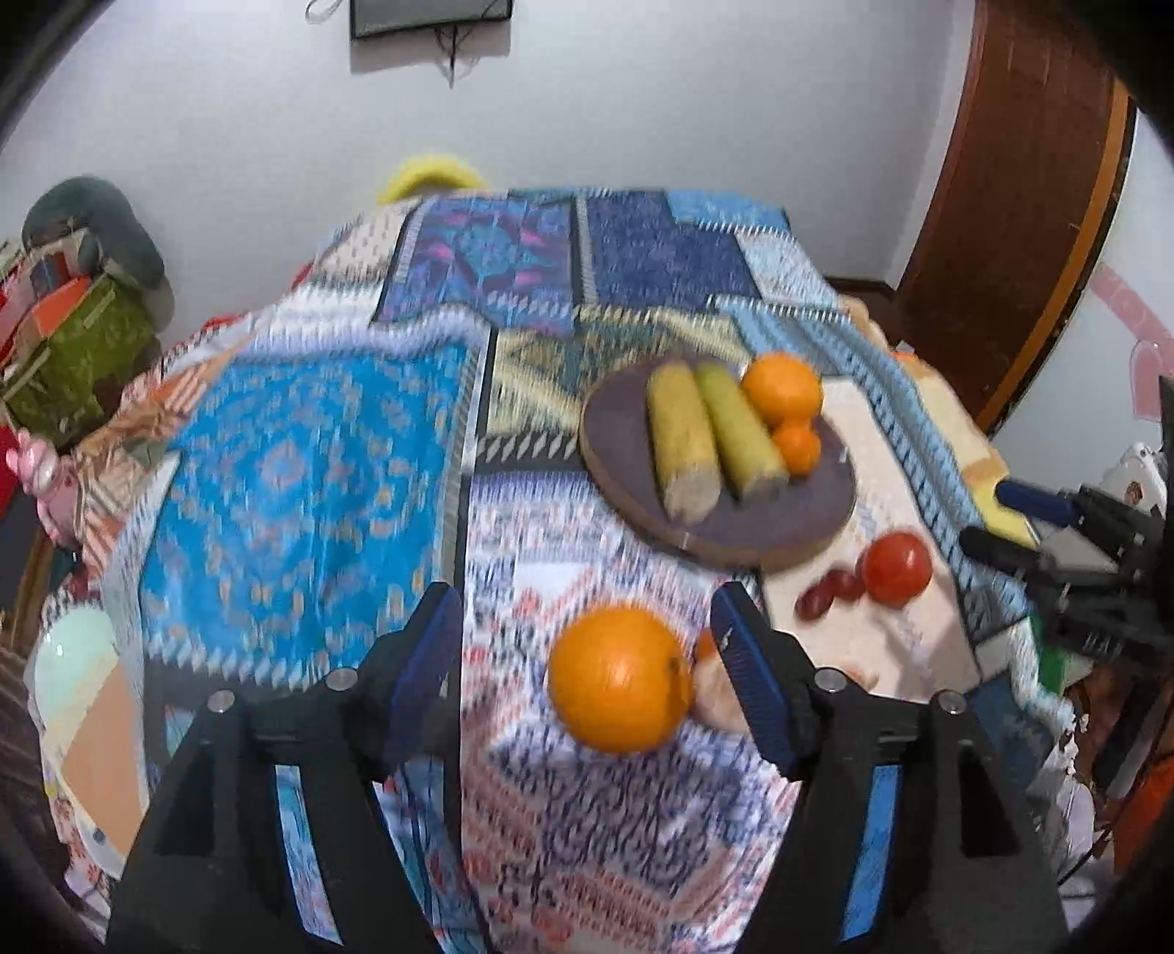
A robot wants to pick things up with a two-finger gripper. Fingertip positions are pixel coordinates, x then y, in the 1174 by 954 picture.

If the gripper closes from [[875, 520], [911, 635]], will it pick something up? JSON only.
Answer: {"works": true}

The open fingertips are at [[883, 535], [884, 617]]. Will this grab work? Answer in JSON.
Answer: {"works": true}

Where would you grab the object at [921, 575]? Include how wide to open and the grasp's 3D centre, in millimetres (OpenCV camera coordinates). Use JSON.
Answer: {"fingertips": [[867, 533], [900, 622]], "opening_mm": 66, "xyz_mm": [188, 66, 237]}

